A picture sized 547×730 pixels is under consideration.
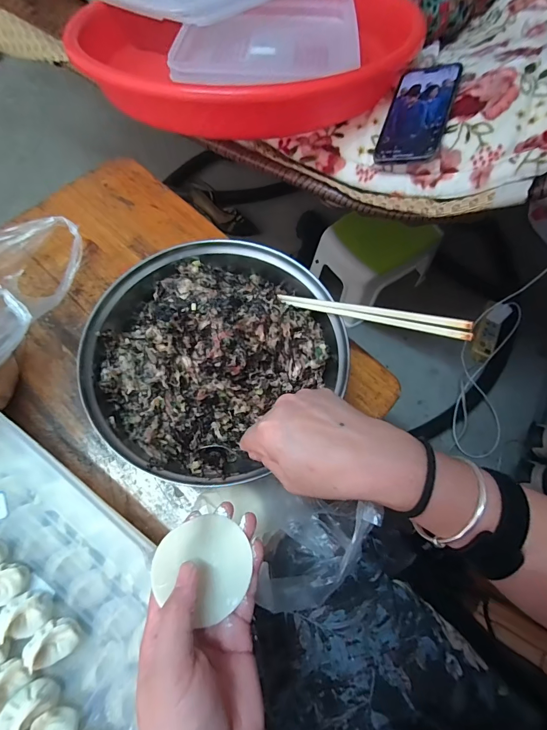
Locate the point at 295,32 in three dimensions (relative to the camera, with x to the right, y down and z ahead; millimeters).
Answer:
(35, -531, 585)

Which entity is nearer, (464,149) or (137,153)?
(464,149)

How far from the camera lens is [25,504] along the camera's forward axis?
36.5cm

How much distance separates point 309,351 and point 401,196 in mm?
262

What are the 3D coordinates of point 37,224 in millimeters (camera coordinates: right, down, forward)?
(-303, -181, 471)

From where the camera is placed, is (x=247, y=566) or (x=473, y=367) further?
(x=473, y=367)

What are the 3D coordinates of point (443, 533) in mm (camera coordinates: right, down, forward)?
(116, 115, 250)

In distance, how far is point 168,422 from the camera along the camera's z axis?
391 mm

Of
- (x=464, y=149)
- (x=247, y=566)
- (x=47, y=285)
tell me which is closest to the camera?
(x=247, y=566)

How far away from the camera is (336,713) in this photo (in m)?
0.351

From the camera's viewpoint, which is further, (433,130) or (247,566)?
(433,130)

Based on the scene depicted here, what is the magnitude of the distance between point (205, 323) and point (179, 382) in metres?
0.072

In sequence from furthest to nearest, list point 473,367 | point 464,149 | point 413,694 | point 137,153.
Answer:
point 137,153 → point 473,367 → point 464,149 → point 413,694

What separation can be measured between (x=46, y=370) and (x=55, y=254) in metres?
0.176

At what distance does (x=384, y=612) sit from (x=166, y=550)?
25.3 cm

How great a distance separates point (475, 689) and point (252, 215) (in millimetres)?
1184

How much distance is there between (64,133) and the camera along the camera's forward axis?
4.440 ft

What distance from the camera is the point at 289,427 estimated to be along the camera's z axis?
26.2 centimetres

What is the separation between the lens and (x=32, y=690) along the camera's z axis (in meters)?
0.287

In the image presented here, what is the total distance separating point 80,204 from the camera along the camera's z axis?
546mm

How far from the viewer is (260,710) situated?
22.9cm

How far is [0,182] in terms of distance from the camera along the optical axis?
1179mm

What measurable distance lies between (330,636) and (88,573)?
246 mm
